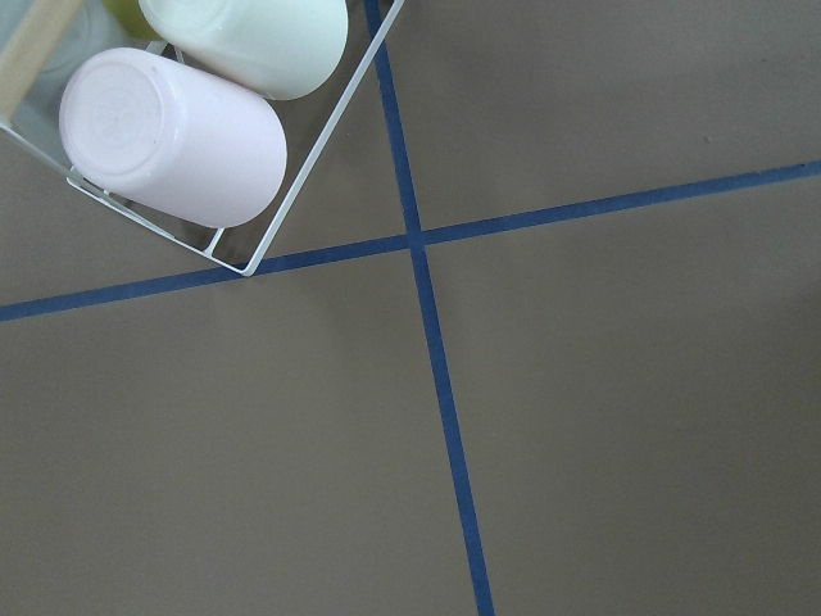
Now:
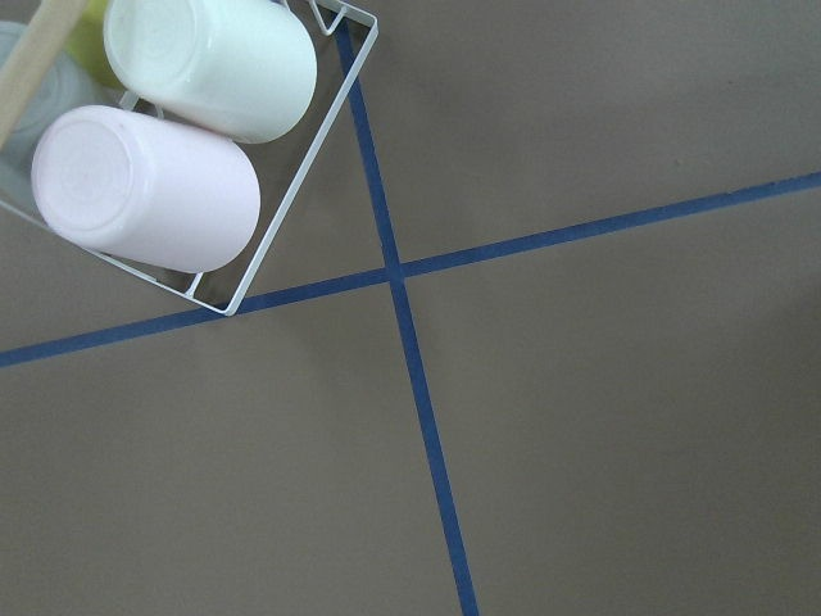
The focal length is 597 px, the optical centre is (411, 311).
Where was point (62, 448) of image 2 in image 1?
[76, 402]
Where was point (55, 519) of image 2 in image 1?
[68, 472]
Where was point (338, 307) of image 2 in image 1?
[356, 272]
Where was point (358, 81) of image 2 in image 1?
[384, 46]
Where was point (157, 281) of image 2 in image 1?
[175, 238]
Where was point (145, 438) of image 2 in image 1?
[160, 395]
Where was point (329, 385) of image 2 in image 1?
[345, 350]
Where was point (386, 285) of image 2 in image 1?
[407, 252]
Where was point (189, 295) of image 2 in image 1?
[207, 253]
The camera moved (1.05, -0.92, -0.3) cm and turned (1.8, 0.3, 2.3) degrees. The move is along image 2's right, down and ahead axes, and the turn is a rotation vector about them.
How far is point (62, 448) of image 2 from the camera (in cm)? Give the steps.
In image 1: (76, 402)
Lens distortion: small
Without the rotation = (76, 402) rotated by (-1.8, -0.3, -2.3) degrees = (74, 435)
Disparity in y = 435 - 448 = -13 px
Pixels from centre = 435 - 311 = 124 px
Depth = (focal length × move down - pixels from centre × move ahead) / disparity = (597 × (-0.92) - 124 × (-0.3)) / (-13) = (-549.24 - (-37.2)) / (-13) = -512.04 / (-13) = 39.4 cm
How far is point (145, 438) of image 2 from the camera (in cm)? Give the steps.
In image 1: (160, 395)
Lens distortion: small
Without the rotation = (160, 395) rotated by (-1.8, -0.3, -2.3) degrees = (159, 425)
Disparity in x = 159 - 145 = 14 px
Pixels from centre = 159 - 411 = -252 px
Depth = (focal length × move right - pixels from centre × move ahead) / disparity = (597 × 1.05 - (-252) × (-0.3)) / 14 = (626.85 - 75.6) / 14 = 551.25 / 14 = 39.4 cm
